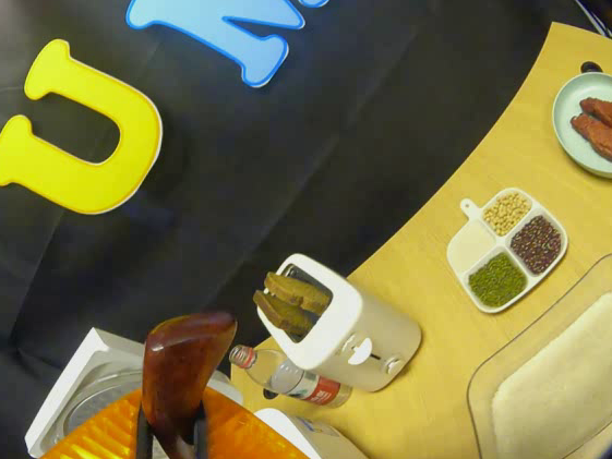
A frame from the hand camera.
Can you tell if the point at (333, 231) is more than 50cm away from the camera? yep
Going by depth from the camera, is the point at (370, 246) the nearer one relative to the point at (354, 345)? nope
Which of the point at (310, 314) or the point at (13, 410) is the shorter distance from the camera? the point at (310, 314)
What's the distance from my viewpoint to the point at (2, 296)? 56.6cm
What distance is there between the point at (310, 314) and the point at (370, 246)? 31.2cm
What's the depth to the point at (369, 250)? 73.0cm
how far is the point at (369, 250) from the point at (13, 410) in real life 101.1cm
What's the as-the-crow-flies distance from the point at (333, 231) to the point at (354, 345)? 33.3cm
